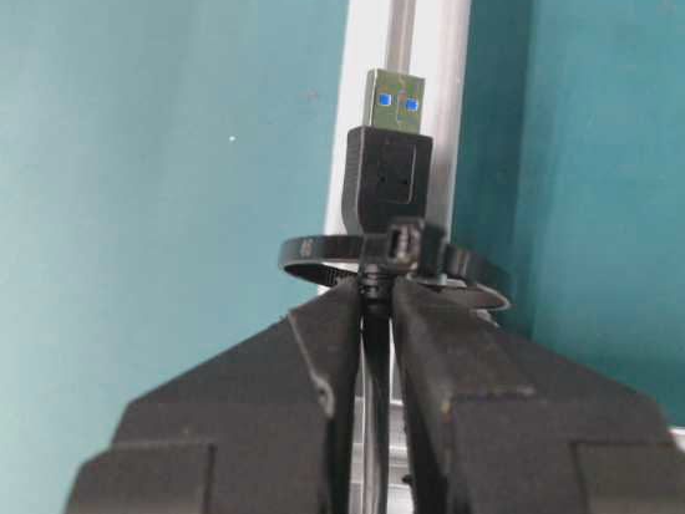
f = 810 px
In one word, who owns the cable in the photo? Unknown
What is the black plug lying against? The plug is lying against a silver metal rail.
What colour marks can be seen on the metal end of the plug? There are two small blue rectangles on it.
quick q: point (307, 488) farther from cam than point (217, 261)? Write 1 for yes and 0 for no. 0
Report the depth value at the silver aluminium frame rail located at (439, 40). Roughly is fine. Approximately 20cm
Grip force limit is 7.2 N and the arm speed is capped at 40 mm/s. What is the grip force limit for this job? 7.2 N
